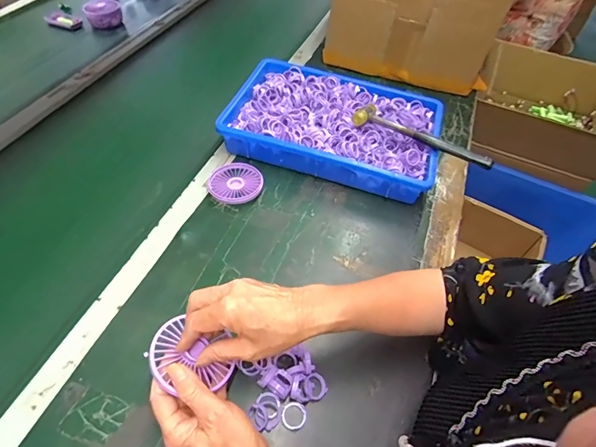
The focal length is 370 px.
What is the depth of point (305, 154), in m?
0.641
